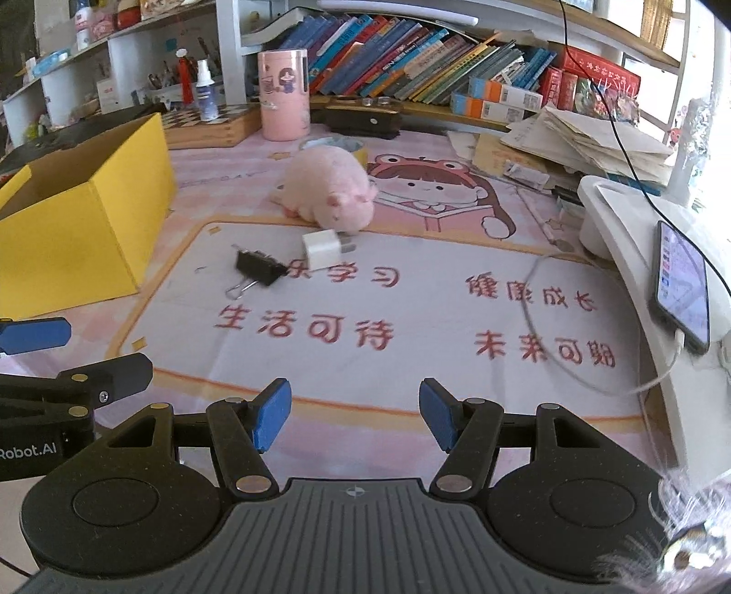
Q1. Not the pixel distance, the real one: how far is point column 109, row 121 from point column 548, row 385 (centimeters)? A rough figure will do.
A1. 101 cm

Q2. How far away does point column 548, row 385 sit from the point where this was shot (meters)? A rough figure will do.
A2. 0.21 m

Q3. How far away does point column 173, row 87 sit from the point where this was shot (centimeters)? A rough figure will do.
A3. 69 cm

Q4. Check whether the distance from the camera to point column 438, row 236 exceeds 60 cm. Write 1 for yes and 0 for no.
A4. 0

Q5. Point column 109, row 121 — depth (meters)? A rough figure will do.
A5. 0.61 m

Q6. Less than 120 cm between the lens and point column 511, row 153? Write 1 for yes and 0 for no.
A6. 1

